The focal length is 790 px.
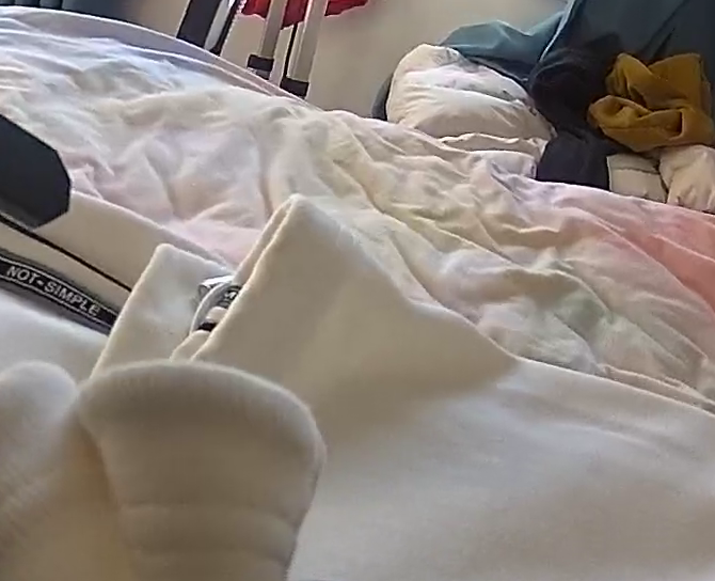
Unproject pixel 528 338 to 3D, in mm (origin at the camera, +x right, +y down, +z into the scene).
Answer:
(95, 24, 430)

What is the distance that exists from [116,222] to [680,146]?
1.07 m

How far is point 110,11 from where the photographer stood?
5.362ft

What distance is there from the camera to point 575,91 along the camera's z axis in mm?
1276

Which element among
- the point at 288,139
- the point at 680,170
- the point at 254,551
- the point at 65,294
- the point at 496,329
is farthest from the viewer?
the point at 680,170

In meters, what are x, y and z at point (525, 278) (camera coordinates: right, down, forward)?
(0.104, -0.009, 0.483)

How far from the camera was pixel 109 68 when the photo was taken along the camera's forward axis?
0.55m

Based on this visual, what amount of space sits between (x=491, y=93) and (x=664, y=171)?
31.0 cm

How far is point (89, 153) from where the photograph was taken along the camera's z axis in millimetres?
439

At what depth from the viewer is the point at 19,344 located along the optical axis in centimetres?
23.0

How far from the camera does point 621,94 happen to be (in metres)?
1.28

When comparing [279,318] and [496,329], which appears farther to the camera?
[496,329]

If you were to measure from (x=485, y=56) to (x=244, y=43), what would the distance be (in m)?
0.49

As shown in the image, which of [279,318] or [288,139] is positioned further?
[288,139]

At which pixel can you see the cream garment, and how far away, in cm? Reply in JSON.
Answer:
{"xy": [131, 475], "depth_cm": 8.2}

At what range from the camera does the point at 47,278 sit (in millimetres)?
285

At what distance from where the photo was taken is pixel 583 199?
60.3 centimetres

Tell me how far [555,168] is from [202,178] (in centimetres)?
79.0
